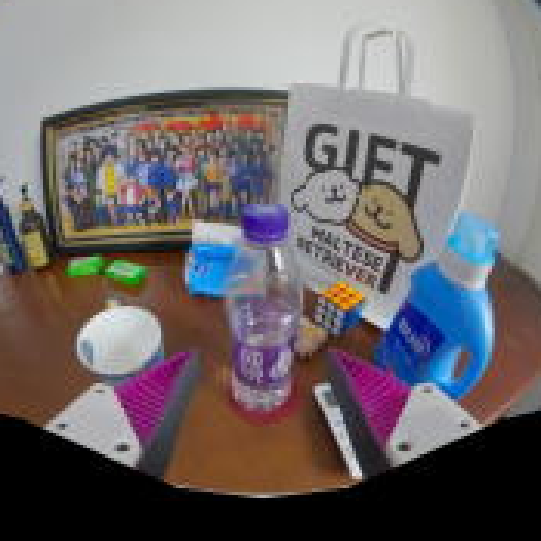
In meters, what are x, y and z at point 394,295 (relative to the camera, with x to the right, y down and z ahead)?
(0.183, 0.039, 0.370)

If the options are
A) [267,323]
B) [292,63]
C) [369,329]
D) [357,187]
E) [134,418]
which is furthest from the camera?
[292,63]

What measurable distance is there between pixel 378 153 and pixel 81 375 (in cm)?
51.4

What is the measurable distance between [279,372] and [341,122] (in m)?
0.34

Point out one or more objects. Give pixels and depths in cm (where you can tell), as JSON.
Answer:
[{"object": "blue detergent bottle", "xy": [443, 319], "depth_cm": 22.6}, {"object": "white paper gift bag", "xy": [381, 180], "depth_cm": 33.0}, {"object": "white cup", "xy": [122, 344], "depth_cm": 27.7}, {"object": "clear water bottle", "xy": [264, 313]}, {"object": "brown wooden tabletop", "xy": [10, 372]}, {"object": "small blue pack", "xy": [214, 264], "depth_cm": 45.5}]

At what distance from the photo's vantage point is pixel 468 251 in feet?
0.65

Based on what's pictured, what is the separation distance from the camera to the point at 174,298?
1.479 feet

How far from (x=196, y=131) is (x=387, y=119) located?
38.0cm

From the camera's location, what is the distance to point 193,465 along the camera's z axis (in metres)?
0.22

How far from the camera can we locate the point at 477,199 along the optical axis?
825mm

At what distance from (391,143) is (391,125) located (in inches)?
1.00

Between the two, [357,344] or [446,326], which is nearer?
[446,326]

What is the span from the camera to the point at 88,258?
490 mm

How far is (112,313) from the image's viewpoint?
266 millimetres

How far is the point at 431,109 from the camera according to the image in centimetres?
23.6

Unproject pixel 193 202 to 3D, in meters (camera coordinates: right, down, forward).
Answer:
(-0.165, -0.143, 0.546)

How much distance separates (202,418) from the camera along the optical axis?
0.28m

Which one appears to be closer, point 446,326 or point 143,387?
point 143,387
